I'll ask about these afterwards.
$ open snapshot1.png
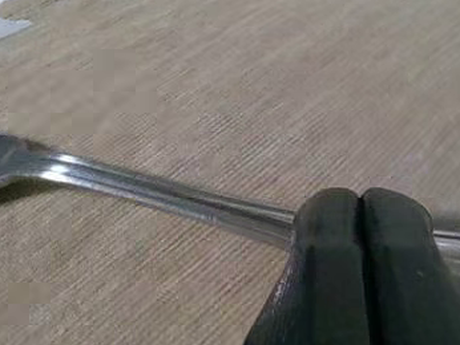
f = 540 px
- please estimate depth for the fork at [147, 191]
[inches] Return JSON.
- {"result_in": 5.1}
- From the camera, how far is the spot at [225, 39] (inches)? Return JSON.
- {"result_in": 6.6}
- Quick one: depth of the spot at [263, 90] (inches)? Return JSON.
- {"result_in": 5.8}
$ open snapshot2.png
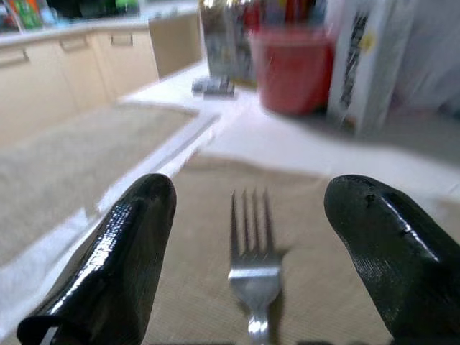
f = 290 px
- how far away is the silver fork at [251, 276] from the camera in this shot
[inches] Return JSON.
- {"result_in": 5.8}
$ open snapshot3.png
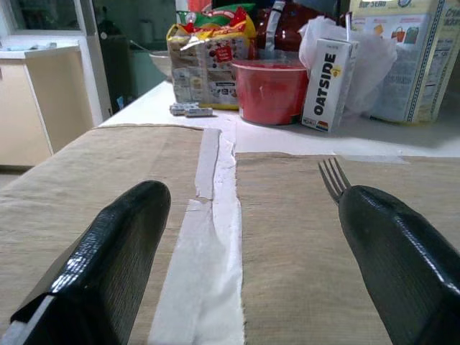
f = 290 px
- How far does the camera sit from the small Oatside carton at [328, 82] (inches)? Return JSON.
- {"result_in": 15.0}
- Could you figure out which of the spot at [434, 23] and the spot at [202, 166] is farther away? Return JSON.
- {"result": "spot at [434, 23]"}
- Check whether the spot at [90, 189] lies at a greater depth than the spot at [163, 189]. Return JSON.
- {"result": true}
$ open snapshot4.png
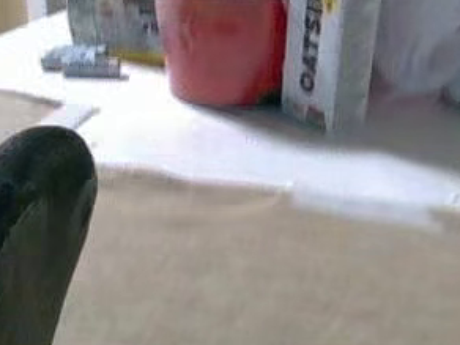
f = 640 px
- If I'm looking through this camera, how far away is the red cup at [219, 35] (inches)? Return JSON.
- {"result_in": 15.6}
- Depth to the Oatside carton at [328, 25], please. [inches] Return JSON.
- {"result_in": 14.0}
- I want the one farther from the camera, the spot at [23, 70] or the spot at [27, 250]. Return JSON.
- {"result": "spot at [23, 70]"}
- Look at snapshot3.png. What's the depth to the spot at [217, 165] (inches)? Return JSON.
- {"result_in": 12.2}
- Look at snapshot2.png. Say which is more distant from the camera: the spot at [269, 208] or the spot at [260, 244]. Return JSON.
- {"result": "spot at [269, 208]"}
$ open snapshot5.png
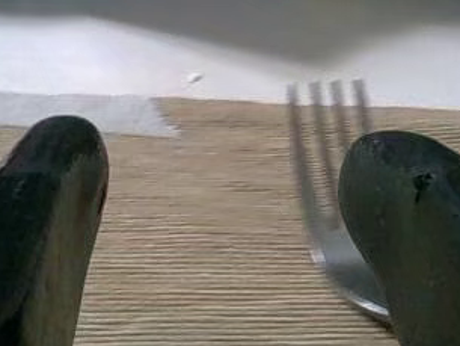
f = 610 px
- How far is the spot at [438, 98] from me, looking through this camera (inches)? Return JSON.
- {"result_in": 8.3}
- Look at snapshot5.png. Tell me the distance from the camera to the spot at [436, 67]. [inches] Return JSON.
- {"result_in": 9.1}
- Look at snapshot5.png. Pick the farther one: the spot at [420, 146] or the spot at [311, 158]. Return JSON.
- {"result": "spot at [311, 158]"}
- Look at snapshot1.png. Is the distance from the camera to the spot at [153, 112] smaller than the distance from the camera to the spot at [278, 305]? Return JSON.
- {"result": false}
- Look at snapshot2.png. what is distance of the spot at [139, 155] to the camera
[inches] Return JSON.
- {"result_in": 10.7}
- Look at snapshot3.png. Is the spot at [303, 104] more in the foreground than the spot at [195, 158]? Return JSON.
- {"result": false}
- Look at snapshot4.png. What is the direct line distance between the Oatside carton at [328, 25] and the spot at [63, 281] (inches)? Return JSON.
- {"result_in": 11.5}
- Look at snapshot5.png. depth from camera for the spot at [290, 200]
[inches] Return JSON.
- {"result_in": 6.1}
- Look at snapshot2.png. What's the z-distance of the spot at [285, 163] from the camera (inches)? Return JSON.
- {"result_in": 9.4}
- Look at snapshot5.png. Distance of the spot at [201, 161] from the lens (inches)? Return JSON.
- {"result_in": 6.5}
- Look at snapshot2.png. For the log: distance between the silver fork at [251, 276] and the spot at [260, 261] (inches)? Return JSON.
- {"result_in": 0.4}
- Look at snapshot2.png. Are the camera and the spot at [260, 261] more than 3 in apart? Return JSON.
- {"result": true}
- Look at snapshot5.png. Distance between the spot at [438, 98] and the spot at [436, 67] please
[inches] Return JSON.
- {"result_in": 1.0}
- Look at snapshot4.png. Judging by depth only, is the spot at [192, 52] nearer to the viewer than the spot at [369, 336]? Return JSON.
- {"result": false}
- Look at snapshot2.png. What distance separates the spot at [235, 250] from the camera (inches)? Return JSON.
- {"result_in": 6.4}
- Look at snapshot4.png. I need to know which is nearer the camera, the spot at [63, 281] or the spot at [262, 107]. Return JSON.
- {"result": "spot at [63, 281]"}
